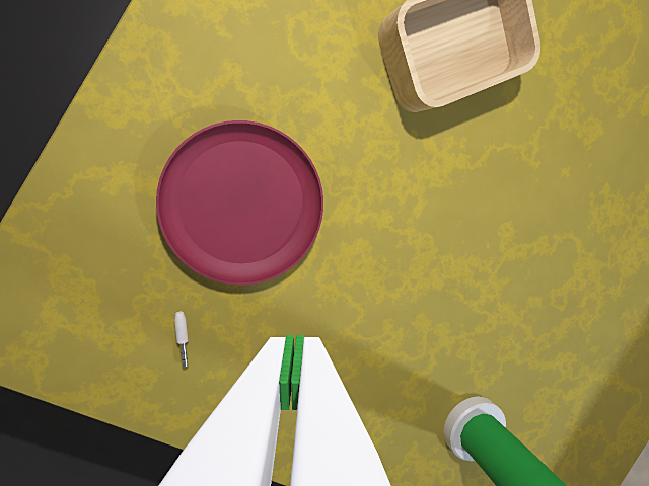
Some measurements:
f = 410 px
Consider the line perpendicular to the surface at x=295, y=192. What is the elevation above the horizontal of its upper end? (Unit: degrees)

90°.

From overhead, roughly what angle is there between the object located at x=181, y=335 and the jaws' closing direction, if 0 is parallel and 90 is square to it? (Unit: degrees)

88°.

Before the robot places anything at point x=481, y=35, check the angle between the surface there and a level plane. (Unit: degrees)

0°.

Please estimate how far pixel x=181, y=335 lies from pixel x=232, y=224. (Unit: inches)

5.3 inches.

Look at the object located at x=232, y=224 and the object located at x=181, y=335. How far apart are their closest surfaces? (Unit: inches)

2.0 inches.

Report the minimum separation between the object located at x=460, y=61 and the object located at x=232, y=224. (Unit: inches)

5.0 inches.

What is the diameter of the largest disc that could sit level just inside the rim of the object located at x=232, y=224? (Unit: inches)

6.6 inches.

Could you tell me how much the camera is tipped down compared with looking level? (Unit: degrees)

71°.

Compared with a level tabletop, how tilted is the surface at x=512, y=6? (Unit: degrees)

90°.

